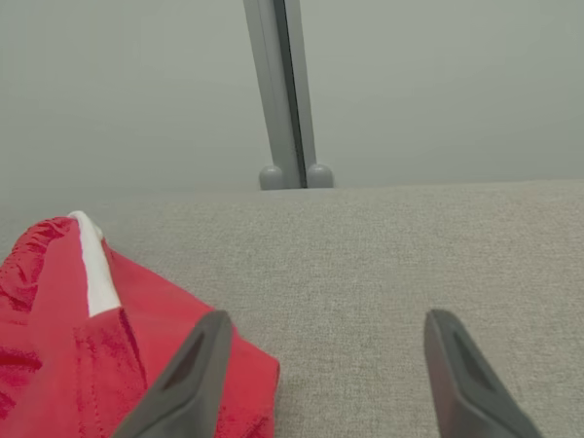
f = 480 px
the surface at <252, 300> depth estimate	28.0cm
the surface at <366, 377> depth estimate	21.9cm
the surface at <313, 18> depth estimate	63.4cm
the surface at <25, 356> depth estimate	22.5cm
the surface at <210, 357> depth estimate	8.8cm
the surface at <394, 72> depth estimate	65.1cm
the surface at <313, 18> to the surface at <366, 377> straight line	52.7cm
